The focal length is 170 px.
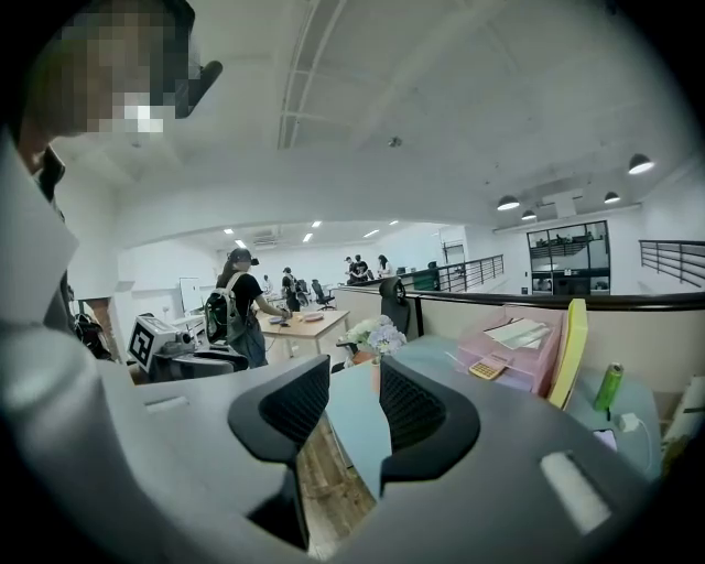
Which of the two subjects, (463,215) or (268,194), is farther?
(463,215)

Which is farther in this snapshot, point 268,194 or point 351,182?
point 351,182

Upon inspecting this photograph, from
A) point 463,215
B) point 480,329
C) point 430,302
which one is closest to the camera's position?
point 480,329

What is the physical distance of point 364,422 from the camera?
44.2 cm

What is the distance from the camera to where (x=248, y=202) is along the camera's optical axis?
2.073 meters

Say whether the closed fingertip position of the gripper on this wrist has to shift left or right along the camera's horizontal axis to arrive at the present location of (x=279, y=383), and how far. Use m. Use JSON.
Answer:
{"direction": "left", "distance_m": 0.025}

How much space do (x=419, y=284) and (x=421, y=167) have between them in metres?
2.745

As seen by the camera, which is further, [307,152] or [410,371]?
[307,152]

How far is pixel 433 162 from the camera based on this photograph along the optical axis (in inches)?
121.24

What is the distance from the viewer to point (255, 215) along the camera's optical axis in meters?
2.130

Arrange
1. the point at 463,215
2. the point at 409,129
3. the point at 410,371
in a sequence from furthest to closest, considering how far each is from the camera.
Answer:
the point at 463,215
the point at 409,129
the point at 410,371

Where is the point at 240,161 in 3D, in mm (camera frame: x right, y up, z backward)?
(-1758, 1742, -1959)

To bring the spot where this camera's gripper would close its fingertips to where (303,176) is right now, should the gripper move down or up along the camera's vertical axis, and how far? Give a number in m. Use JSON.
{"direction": "up", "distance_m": 1.628}

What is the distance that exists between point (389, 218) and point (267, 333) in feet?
9.380

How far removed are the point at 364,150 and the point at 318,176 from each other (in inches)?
44.37

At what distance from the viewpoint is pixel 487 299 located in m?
0.735

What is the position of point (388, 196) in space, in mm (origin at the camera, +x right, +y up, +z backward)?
(667, 1538, -3073)

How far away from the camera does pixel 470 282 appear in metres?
4.744

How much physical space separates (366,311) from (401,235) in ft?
15.191

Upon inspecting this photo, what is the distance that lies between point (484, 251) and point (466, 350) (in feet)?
21.786

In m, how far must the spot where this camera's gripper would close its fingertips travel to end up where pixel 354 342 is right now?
0.559

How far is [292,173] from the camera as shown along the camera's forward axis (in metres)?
2.315

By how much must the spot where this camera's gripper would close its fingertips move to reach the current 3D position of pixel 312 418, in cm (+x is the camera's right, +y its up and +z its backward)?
(-1.6, -2.4, 3.6)

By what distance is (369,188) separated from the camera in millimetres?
2889

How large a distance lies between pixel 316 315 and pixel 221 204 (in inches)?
82.49

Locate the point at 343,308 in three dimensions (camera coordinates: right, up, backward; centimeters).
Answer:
(-16.7, -50.4, -235.5)

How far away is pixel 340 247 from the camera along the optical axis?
18.171 feet
